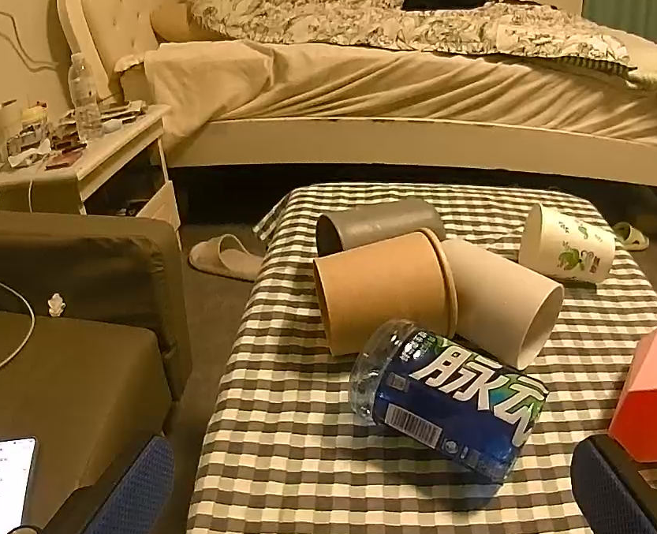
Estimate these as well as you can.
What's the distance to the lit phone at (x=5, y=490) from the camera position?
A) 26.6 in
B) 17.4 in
B

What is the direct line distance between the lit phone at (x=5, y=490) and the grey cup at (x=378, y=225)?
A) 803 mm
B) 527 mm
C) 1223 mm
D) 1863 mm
B

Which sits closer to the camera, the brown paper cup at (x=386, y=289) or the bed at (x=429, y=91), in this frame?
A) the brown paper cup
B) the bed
A

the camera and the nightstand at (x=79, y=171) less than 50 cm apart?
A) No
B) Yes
A

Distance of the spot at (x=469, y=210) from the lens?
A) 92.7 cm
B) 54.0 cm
B

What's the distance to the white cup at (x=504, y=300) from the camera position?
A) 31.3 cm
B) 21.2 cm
A

